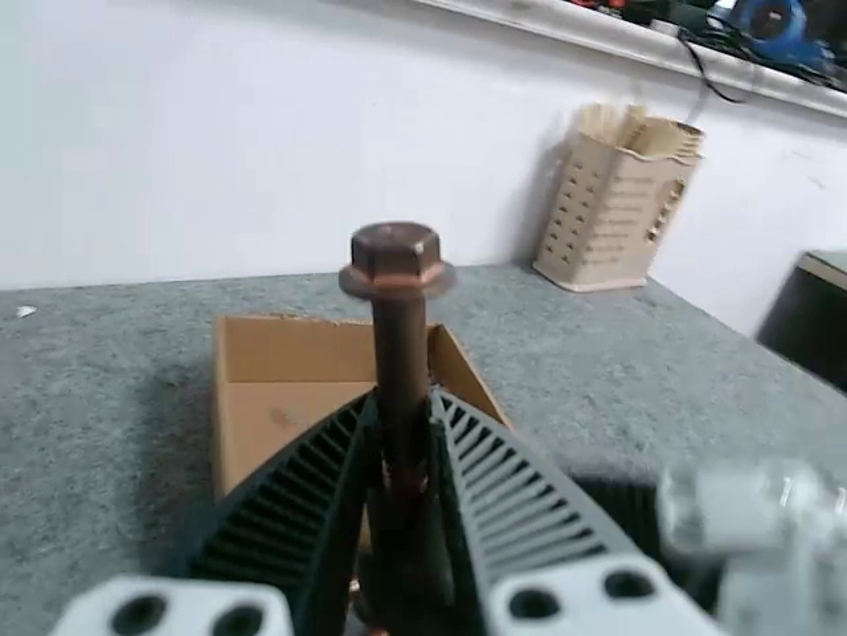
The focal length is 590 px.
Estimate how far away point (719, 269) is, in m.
0.982
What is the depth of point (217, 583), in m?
0.077
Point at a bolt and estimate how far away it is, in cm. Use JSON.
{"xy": [399, 270], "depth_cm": 10.6}
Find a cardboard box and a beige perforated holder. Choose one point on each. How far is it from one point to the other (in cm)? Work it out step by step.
Cardboard box: pixel (286, 370), depth ≈ 39.4 cm
Beige perforated holder: pixel (630, 166), depth ≈ 61.6 cm
Gap across the image ≈ 35.9 cm
Depth gap = 61.6 - 39.4 = 22.2 cm
Distance = √(gap across the image² + depth gap²) = √(35.9² + 22.2²) = 42.2 cm
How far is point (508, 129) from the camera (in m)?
0.595
